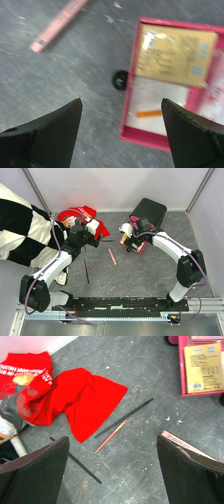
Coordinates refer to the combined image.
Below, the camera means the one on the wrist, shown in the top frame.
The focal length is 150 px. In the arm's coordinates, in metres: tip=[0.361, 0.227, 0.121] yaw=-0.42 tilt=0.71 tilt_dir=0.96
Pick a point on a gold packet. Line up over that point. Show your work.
Gold packet: at (175, 54)
Where the gripper would land: (114, 87)
Gap right in the picture ≈ 0.073 m
Gap up in the picture ≈ 0.046 m
Picture right, in the arm's axes = (cos(yaw), sin(yaw)) = (cos(-0.42), sin(-0.42)) = (0.913, -0.408)
Picture up, in the arm's axes = (-sin(yaw), cos(yaw)) = (0.408, 0.913)
Move = gap right * picture right + gap up * picture up = 0.073 * (0.913, -0.408) + 0.046 * (0.408, 0.913) = (0.085, 0.012) m
New position = tip + move = (0.361, 0.227) + (0.085, 0.012) = (0.446, 0.239) m
Length of the move = sqrt(0.085^2 + 0.012^2) = 0.086 m
Lined up before the move (within 0.02 m)? 0.086 >= 0.02, so no
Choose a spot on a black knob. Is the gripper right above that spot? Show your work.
Black knob: at (119, 80)
Where the gripper would land: (114, 87)
Gap right in the picture ≈ 0.006 m
Gap up in the picture ≈ 0.010 m
Picture right, in the arm's axes = (cos(yaw), sin(yaw)) = (cos(-0.42), sin(-0.42)) = (0.913, -0.408)
Picture up, in the arm's axes = (-sin(yaw), cos(yaw)) = (0.408, 0.913)
Move = gap right * picture right + gap up * picture up = 0.006 * (0.913, -0.408) + 0.010 * (0.408, 0.913) = (0.010, 0.007) m
New position = tip + move = (0.361, 0.227) + (0.010, 0.007) = (0.371, 0.234) m
Length of the move = sqrt(0.010^2 + 0.007^2) = 0.012 m
Lined up (within 0.02 m)? 0.012 < 0.02, so yes
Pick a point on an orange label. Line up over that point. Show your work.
Orange label: at (149, 113)
Where the gripper would land: (114, 87)
Gap right in the picture ≈ 0.050 m
Gap up in the picture ≈ -0.041 m
Picture right, in the arm's axes = (cos(yaw), sin(yaw)) = (cos(-0.42), sin(-0.42)) = (0.913, -0.408)
Picture up, in the arm's axes = (-sin(yaw), cos(yaw)) = (0.408, 0.913)
Move = gap right * picture right + gap up * picture up = 0.050 * (0.913, -0.408) + (-0.041) * (0.408, 0.913) = (0.029, -0.058) m
New position = tip + move = (0.361, 0.227) + (0.029, -0.058) = (0.390, 0.169) m
Length of the move = sqrt(0.029^2 + (-0.058)^2) = 0.065 m
Lined up before the move (within 0.02 m)? 0.065 >= 0.02, so no
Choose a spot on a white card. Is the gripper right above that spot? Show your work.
White card: at (158, 94)
Where the gripper would land: (114, 87)
Gap right in the picture ≈ 0.061 m
Gap up in the picture ≈ -0.012 m
Picture right, in the arm's axes = (cos(yaw), sin(yaw)) = (cos(-0.42), sin(-0.42)) = (0.913, -0.408)
Picture up, in the arm's axes = (-sin(yaw), cos(yaw)) = (0.408, 0.913)
Move = gap right * picture right + gap up * picture up = 0.061 * (0.913, -0.408) + (-0.012) * (0.408, 0.913) = (0.051, -0.036) m
New position = tip + move = (0.361, 0.227) + (0.051, -0.036) = (0.412, 0.191) m
Length of the move = sqrt(0.051^2 + (-0.036)^2) = 0.062 m
Lined up (within 0.02 m)? 0.062 >= 0.02, so no
